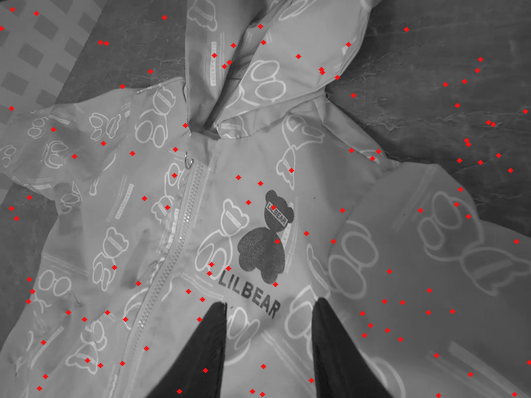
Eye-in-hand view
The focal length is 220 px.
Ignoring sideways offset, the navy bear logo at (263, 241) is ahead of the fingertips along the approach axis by 0.095 meters.
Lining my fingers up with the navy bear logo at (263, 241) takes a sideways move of 0.004 meters left.
